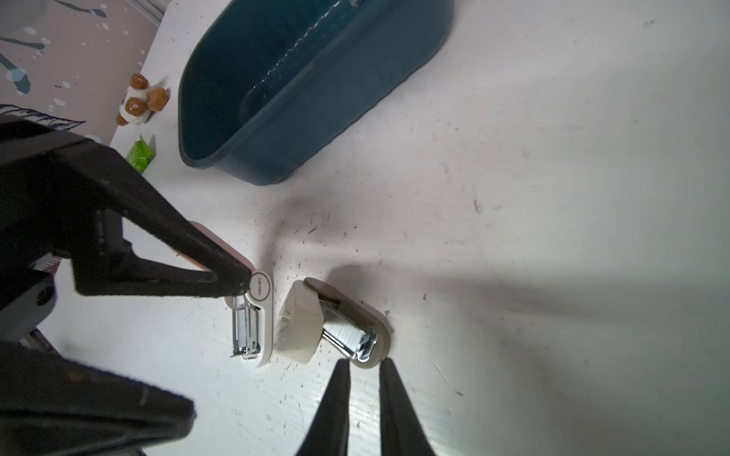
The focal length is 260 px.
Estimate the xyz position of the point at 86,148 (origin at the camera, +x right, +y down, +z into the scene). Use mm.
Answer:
(-110, -28, 101)

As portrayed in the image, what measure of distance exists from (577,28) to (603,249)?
0.400 ft

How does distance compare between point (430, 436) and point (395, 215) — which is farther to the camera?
point (395, 215)

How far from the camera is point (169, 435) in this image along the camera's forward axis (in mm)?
72

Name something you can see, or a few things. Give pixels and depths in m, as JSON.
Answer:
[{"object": "dark teal bin", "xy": [355, 98], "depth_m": 0.185}, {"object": "white stapler", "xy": [258, 315], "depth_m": 0.194}, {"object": "beige stapler", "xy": [299, 327], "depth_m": 0.139}]

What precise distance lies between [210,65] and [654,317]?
368 mm

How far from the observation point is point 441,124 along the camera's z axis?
0.566 ft

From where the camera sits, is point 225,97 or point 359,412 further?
point 225,97

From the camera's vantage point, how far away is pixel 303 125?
18.5cm

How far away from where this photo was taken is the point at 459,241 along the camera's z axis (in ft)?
0.49

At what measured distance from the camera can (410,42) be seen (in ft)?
0.55

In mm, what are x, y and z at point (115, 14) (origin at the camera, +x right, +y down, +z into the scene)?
(-580, -458, 596)

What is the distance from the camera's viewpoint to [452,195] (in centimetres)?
15.7

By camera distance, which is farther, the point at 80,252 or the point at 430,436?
the point at 430,436

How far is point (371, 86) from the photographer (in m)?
0.18

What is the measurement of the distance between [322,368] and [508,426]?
0.11 m

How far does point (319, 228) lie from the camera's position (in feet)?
0.66

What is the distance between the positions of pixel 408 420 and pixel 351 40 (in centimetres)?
16.5
